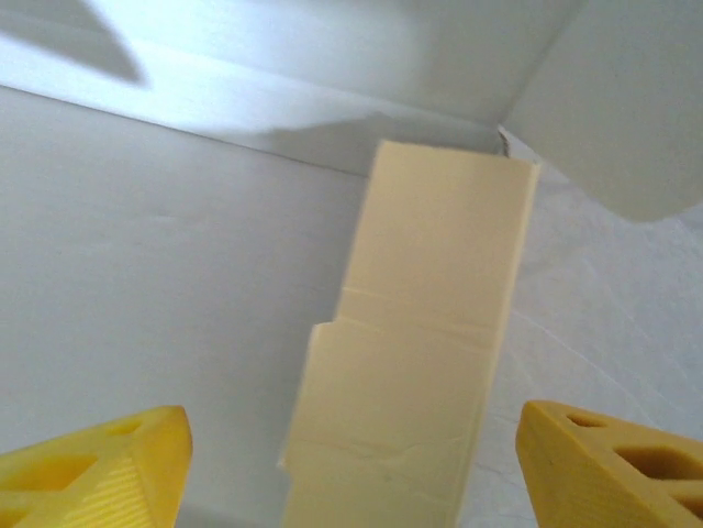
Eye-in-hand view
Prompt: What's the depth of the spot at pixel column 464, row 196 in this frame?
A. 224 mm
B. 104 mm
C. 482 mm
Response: B.

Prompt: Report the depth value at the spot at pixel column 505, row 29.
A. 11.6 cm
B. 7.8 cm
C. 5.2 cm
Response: B.

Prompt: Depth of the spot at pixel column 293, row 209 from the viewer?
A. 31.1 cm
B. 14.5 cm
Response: B.

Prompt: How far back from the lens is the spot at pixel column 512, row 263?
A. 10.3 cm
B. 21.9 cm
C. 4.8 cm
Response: A.

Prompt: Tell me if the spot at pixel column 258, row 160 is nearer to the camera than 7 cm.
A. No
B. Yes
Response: A.

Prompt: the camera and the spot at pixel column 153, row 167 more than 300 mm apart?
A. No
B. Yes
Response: A.

